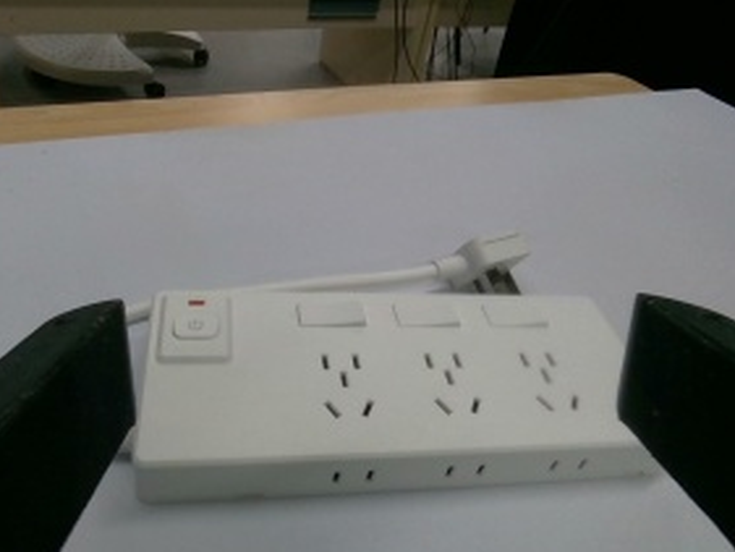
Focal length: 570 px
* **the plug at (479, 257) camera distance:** 0.296 metres.
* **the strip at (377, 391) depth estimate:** 0.223 metres.
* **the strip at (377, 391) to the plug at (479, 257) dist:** 0.105 metres.
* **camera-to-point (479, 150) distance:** 0.460 metres.
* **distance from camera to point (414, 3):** 1.592 metres.
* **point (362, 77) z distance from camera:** 1.898 metres.
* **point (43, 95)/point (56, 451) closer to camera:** Point (56, 451).
